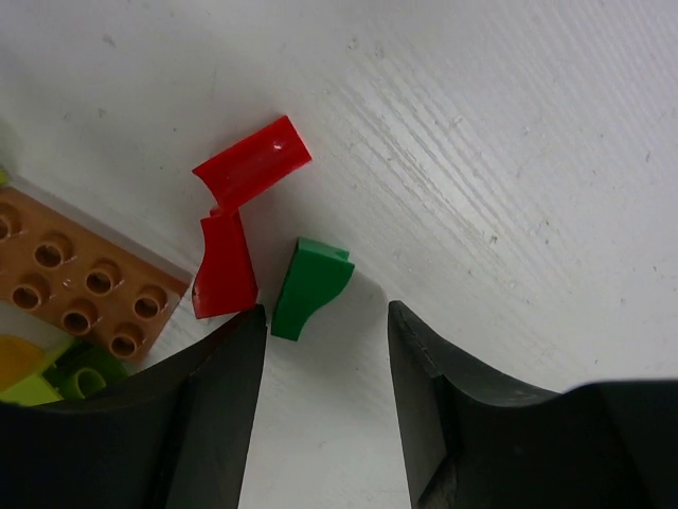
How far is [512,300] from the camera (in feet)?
0.532

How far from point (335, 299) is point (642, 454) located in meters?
0.125

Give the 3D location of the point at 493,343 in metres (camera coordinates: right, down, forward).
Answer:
(0.061, 0.034, 0.167)

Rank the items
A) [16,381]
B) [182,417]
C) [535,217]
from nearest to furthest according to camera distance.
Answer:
1. [182,417]
2. [16,381]
3. [535,217]

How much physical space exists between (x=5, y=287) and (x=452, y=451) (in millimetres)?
140

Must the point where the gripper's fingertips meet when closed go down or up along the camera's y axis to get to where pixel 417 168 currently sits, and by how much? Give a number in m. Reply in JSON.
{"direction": "up", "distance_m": 0.050}

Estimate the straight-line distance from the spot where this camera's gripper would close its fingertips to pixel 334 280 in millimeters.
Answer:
17

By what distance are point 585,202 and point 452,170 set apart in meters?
0.053

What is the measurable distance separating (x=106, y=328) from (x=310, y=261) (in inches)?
2.81

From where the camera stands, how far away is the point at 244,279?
134 millimetres

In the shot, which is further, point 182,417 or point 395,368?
point 395,368

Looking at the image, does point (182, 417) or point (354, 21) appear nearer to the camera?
point (182, 417)

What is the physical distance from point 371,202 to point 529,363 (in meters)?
0.096

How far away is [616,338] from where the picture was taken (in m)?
0.173

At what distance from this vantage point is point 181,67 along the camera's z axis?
126 millimetres

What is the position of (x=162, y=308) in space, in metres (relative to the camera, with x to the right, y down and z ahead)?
(-0.058, 0.016, 0.135)

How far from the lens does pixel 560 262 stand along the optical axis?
0.160 meters

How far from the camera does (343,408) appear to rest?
16.8cm

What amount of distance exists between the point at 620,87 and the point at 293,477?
19.3 centimetres

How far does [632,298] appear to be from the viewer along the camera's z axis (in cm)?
16.8

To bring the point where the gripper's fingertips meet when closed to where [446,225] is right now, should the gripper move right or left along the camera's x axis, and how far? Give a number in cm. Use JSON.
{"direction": "right", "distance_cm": 4.3}

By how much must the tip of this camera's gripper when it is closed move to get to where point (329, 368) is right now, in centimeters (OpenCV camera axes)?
(0.1, 2.3, 1.2)

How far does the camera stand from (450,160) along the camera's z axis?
0.472 ft

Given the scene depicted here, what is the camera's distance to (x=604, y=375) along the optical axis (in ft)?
0.584

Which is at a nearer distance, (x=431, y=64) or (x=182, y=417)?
(x=182, y=417)

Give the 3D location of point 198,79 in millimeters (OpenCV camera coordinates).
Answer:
(-44, -55, 128)

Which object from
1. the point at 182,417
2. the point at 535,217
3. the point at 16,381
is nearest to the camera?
the point at 182,417
